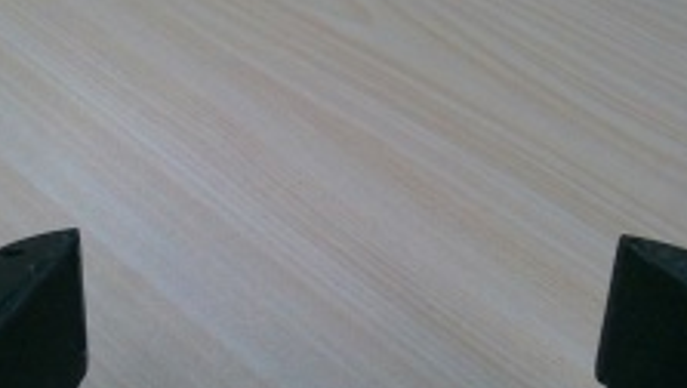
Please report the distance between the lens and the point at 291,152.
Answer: 20 centimetres
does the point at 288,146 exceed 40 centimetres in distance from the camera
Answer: no
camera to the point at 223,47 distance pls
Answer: 22 centimetres
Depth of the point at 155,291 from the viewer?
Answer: 16 centimetres
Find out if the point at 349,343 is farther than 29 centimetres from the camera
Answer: no
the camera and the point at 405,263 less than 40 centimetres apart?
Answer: yes
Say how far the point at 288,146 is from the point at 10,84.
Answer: 9 centimetres
